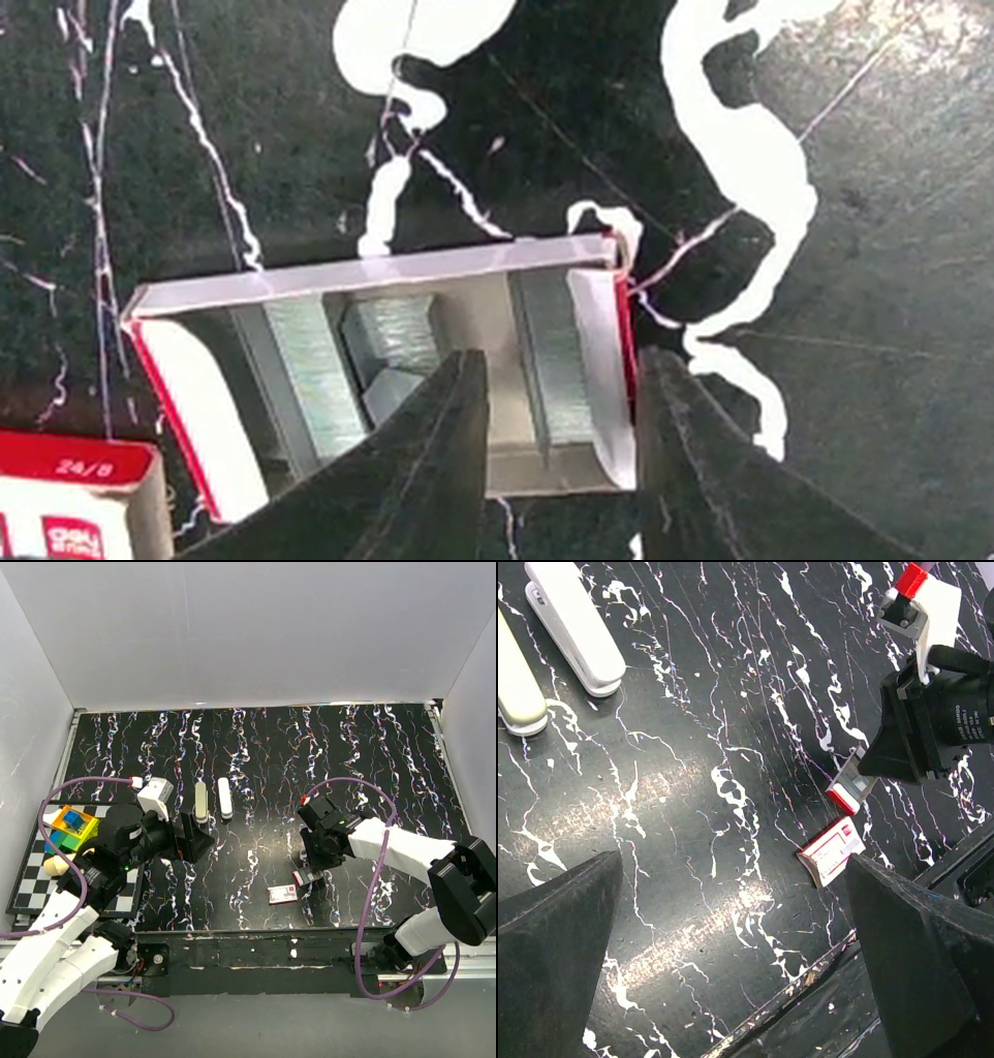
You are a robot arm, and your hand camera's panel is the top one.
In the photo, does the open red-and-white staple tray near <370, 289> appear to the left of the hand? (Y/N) Y.
